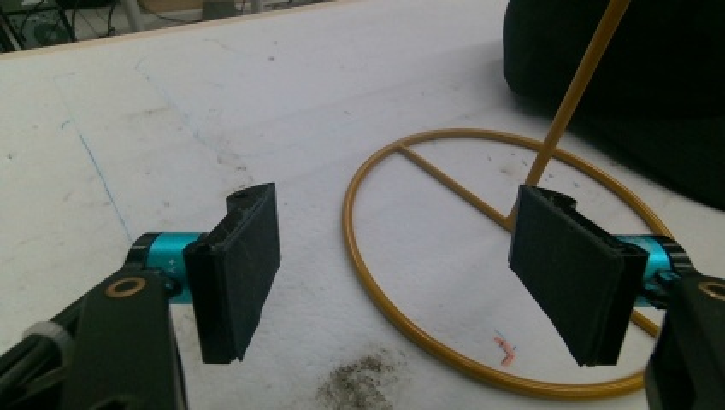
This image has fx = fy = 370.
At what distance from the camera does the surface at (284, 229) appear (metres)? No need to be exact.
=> The surface at (284, 229) sits about 0.17m away.
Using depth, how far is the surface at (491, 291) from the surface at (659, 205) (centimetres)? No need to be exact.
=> Roughly 13cm in a straight line.
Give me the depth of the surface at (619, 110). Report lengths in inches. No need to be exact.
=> The camera is 10in from the surface at (619, 110).
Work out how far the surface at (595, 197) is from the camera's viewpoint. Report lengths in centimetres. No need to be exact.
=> 21cm from the camera.
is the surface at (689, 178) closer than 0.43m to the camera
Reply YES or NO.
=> YES
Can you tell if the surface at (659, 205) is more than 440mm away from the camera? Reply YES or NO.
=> NO
